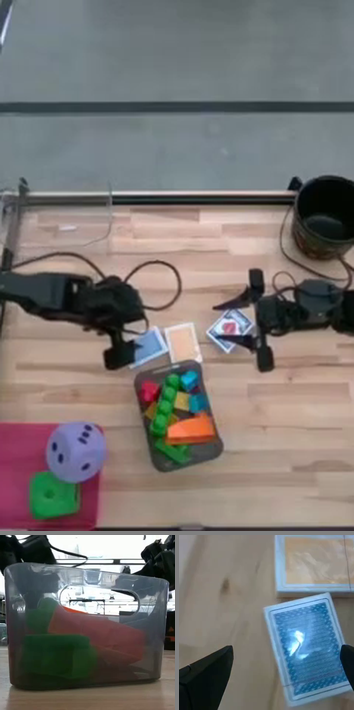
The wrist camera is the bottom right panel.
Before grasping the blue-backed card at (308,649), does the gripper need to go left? No.
